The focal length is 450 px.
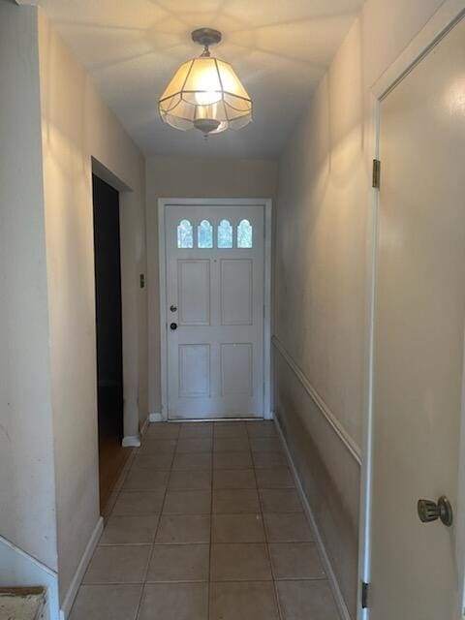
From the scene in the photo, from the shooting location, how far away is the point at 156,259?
12.9 ft

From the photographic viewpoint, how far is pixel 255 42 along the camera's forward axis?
1814 mm

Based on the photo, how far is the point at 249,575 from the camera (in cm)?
204

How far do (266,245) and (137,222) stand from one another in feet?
3.80

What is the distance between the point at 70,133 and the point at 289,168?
175 centimetres

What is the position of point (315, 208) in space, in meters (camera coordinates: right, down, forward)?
(0.43, -0.53, 2.35)

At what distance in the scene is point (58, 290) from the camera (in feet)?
5.81

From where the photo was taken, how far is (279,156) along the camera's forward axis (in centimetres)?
371

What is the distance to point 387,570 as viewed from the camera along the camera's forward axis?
1.35 meters

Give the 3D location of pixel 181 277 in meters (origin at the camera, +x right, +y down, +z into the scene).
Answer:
(-0.45, -0.29, 3.97)

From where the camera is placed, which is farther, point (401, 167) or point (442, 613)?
point (401, 167)

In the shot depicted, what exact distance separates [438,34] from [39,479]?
189cm

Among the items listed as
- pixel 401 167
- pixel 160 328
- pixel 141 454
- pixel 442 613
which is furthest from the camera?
pixel 160 328

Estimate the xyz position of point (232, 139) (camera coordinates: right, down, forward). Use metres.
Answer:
(0.00, -1.24, 3.25)

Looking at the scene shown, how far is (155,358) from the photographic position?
4008 mm

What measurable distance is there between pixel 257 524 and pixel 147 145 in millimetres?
2745

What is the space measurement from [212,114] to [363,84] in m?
0.55

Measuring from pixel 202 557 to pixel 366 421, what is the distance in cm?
122

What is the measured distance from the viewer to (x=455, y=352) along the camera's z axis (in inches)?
37.8

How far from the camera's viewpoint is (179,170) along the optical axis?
3.84m

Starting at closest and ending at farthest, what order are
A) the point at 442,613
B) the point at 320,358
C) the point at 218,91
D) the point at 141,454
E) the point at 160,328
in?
the point at 442,613, the point at 218,91, the point at 320,358, the point at 141,454, the point at 160,328

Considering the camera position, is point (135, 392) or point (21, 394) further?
point (135, 392)

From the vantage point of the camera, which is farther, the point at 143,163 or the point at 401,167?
the point at 143,163
